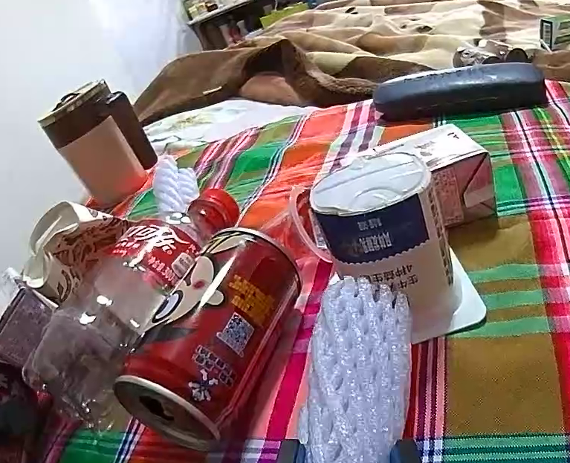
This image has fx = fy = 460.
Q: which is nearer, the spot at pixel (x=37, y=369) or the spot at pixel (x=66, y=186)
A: The spot at pixel (x=37, y=369)
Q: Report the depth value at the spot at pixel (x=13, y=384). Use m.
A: 0.202m
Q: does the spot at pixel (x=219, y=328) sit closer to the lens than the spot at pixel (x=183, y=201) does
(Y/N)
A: Y
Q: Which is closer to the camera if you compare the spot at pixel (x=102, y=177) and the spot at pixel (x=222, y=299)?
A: The spot at pixel (x=222, y=299)
